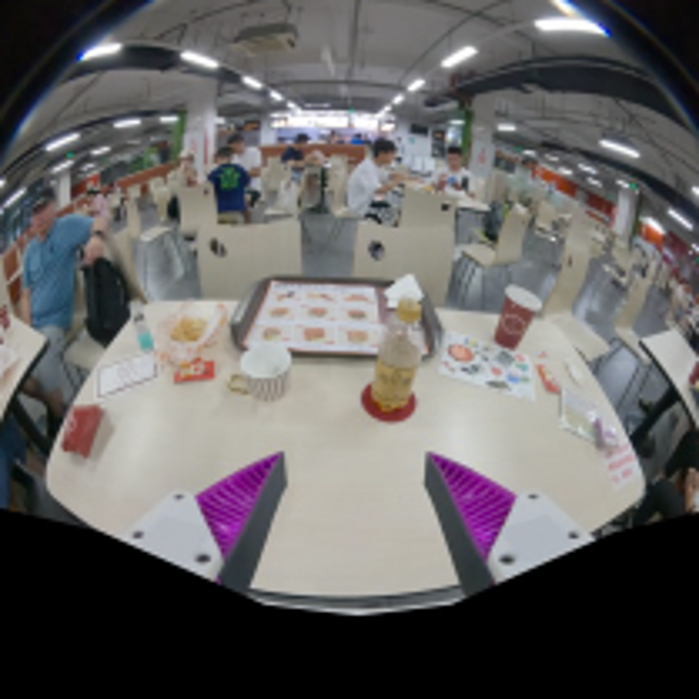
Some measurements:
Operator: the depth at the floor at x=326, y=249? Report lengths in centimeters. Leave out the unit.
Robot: 311.8
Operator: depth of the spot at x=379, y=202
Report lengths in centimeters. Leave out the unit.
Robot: 247.2
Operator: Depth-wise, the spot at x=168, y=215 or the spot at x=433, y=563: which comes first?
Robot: spot at x=433, y=563
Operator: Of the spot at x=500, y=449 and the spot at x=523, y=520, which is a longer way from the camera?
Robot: spot at x=500, y=449
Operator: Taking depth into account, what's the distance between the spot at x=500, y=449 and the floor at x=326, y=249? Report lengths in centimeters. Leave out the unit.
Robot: 304.3
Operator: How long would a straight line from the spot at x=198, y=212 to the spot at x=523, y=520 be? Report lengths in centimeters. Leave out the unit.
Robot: 246.6
